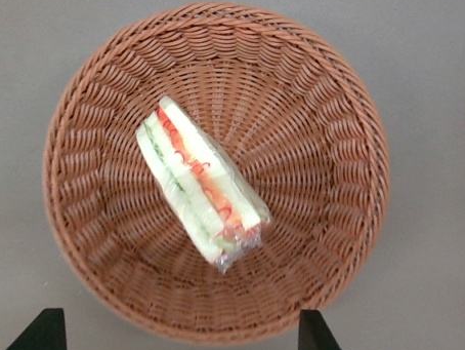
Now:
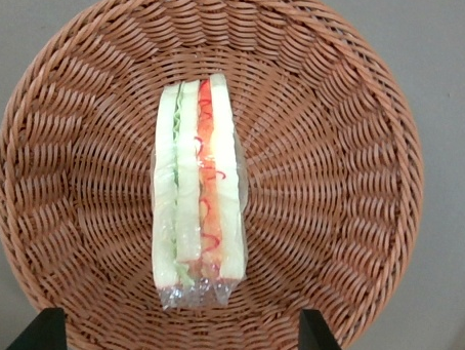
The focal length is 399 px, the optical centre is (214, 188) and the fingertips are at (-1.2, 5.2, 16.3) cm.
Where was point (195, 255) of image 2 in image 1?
[220, 226]
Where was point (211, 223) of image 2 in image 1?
[218, 200]
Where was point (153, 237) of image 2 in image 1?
[188, 233]
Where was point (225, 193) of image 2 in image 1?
[216, 174]
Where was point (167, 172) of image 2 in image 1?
[172, 187]
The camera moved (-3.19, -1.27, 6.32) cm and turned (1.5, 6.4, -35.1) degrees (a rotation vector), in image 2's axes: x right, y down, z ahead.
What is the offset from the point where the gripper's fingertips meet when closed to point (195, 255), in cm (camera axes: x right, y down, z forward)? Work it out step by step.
Same point in image 1: (220, 226)
Lens distortion: small
Without the rotation = (220, 226) rotated by (-1.5, -6.4, 35.1) degrees = (152, 219)
Shift in x = 152 − 195 = -43 px
Pixels from centre = 152 − 214 = -62 px
Depth = (focal length × move right − pixels from centre × move ahead) ÷ shift = (399 × (-3.19) − (-62) × 6.32) ÷ (-43) = (-1272.81 − (-391.84)) ÷ (-43) = -880.97 ÷ (-43) = 20.5 cm
Right of the camera = (x − centre x) × depth ÷ focal length = (195 − 214) × 20.5 ÷ 399 = -1.0 cm
Down from the camera = (y − centre y) × depth ÷ focal length = (255 − 188) × 20.5 ÷ 399 = 3.4 cm
Offset = (right, down, depth) − fingertips = (-1.0, 3.4, 20.5) − (-1.2, 5.2, 16.3) = (0.2, -1.8, 4.2) cm
Between the fingers? no
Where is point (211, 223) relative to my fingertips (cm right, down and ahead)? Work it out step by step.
Same point in image 1: (218, 200)
Lens distortion: small
Without the rotation = (218, 200) rotated by (-1.5, -6.4, 35.1) degrees = (165, 197)
Shift in x = 165 − 211 = -46 px
Pixels from centre = 165 − 214 = -49 px
Depth = (focal length × move right − pixels from centre × move ahead) ÷ shift = (399 × (-3.19) − (-49) × 6.32) ÷ (-46) = (-1272.81 − (-309.68)) ÷ (-46) = -963.13 ÷ (-46) = 20.9 cm
Right of the camera = (x − centre x) × depth ÷ focal length = (211 − 214) × 20.9 ÷ 399 = -0.2 cm
Down from the camera = (y − centre y) × depth ÷ focal length = (223 − 188) × 20.9 ÷ 399 = 1.8 cm
Offset = (right, down, depth) − fingertips = (-0.2, 1.8, 20.9) − (-1.2, 5.2, 16.3) = (1.0, -3.4, 4.6) cm
Between the fingers? no
